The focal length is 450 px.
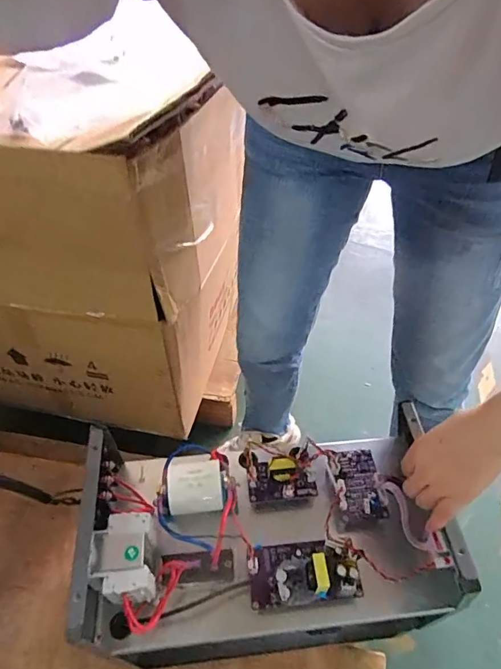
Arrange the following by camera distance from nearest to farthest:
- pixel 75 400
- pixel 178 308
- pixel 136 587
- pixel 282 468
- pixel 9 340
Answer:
pixel 136 587 < pixel 282 468 < pixel 178 308 < pixel 9 340 < pixel 75 400

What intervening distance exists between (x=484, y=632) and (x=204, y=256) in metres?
0.827

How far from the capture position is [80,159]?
0.629 m

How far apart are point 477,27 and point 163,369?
25.97 inches

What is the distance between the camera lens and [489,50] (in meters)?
0.206

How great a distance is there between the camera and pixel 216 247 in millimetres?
792

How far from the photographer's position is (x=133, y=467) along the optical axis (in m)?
0.596

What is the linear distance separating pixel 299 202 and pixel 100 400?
1.805 feet

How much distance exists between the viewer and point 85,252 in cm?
68.4

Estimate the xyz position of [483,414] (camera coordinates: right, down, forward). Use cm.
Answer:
(21.5, 7.4, 40.9)

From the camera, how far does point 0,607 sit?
2.267 feet

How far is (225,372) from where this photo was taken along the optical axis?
1.024 meters

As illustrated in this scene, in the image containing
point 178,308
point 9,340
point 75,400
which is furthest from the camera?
point 75,400

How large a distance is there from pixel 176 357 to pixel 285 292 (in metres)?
0.243

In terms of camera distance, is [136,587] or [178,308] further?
[178,308]

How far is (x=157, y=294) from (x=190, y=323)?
5.03 inches

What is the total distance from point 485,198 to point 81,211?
0.522 metres

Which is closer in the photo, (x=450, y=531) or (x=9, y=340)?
(x=450, y=531)

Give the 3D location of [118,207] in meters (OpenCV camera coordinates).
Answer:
(-0.191, -0.184, 0.677)

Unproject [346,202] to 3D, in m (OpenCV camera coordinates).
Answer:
(0.120, -0.165, 0.578)

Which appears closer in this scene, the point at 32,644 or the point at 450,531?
the point at 450,531

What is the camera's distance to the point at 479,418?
16.20 inches

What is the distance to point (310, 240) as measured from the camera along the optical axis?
589 millimetres
